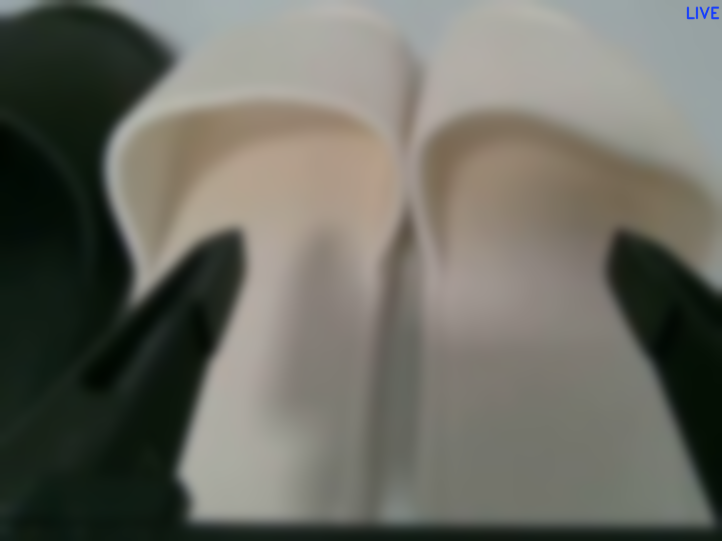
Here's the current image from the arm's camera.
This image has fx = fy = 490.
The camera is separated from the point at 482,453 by 164 millimetres.
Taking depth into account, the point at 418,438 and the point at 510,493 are 35 millimetres apart.
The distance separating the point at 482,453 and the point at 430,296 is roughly 59 millimetres.
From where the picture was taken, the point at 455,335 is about 184 millimetres away.
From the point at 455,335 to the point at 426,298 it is 18 millimetres.
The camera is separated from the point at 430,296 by 189 millimetres.
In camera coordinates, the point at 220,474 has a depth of 153 millimetres.
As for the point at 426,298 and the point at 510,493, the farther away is the point at 426,298.
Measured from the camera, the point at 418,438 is 170 millimetres away.
